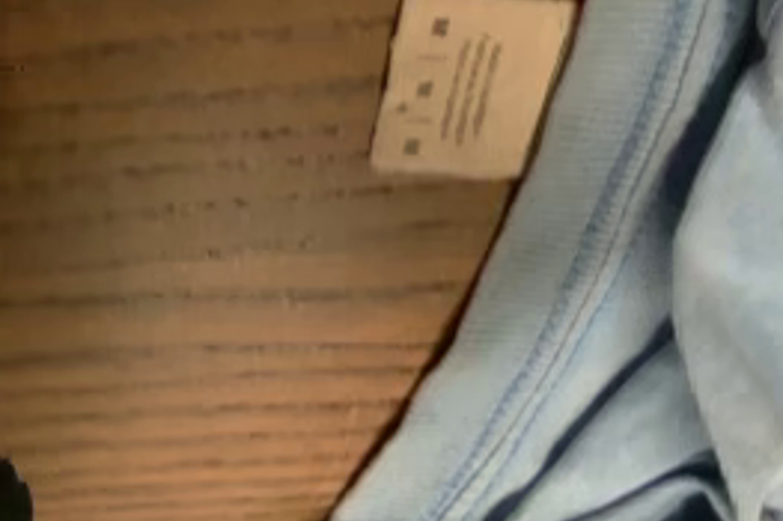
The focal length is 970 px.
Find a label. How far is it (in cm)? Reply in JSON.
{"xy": [477, 46], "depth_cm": 12.8}
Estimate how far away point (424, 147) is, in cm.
13.4
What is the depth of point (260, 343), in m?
0.14
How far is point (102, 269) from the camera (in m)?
0.13
